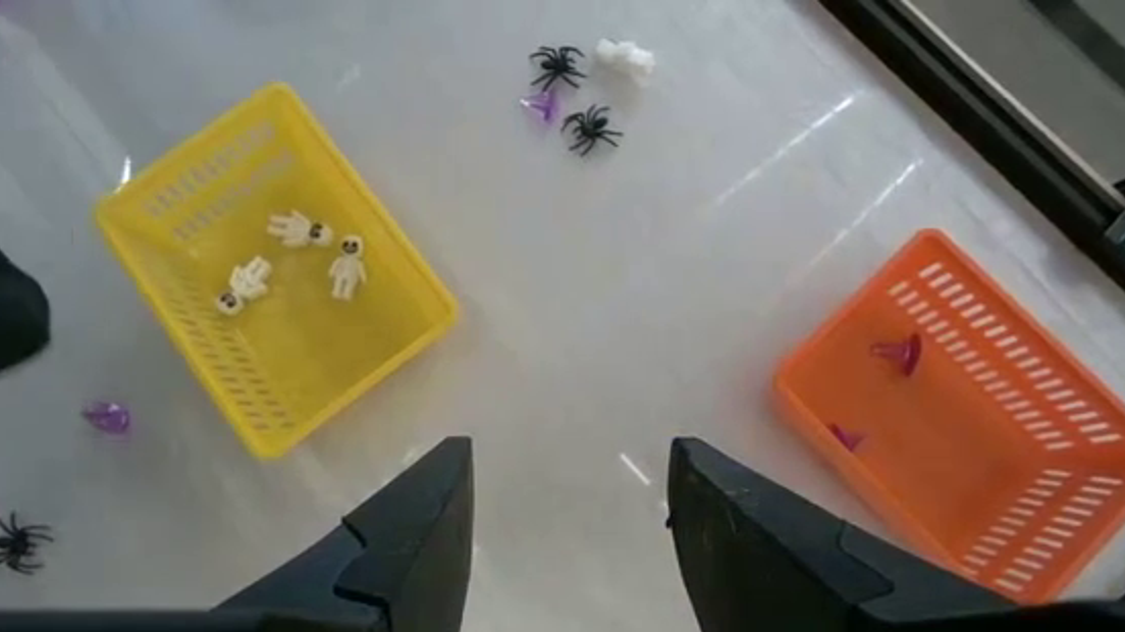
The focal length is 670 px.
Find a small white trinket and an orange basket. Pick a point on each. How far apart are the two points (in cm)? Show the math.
Small white trinket: at (349, 266), depth ≈ 35.2 cm
Orange basket: at (973, 431), depth ≈ 35.0 cm
Gap across the image ≈ 34.4 cm
Depth gap = 35.2 - 35.0 = 0.2 cm
Straight-line distance = √(gap across the image² + depth gap²) = √(34.4² + 0.2²) = 34.4 cm
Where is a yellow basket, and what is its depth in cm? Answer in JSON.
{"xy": [290, 357], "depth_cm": 35.2}
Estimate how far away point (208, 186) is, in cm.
34.1
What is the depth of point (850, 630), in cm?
6.1
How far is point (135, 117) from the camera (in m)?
0.381
